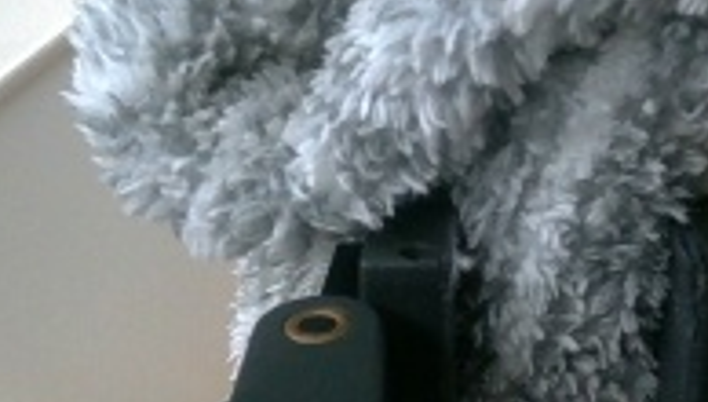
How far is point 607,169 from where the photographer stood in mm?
75

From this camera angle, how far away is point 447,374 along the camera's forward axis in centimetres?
7.8

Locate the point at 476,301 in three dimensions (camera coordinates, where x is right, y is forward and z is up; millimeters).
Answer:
(13, 82, -10)

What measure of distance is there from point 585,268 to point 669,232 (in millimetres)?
10

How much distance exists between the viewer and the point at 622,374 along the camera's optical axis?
80 millimetres

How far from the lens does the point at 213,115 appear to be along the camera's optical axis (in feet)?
0.285

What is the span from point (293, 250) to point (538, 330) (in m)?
0.028

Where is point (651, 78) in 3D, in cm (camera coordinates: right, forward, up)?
(2.9, 7.4, 1.2)

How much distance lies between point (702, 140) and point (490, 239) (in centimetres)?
2.3

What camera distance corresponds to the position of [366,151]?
0.078m

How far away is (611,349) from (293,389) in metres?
0.034

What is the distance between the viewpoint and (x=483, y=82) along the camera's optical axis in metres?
0.073

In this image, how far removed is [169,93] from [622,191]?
0.157 feet

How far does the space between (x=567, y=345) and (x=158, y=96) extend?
0.050 m

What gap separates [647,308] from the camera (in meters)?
0.079

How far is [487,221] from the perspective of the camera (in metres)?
0.081

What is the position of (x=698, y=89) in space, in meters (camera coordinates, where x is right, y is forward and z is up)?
(0.033, 0.072, 0.011)

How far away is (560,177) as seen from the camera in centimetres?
7.7
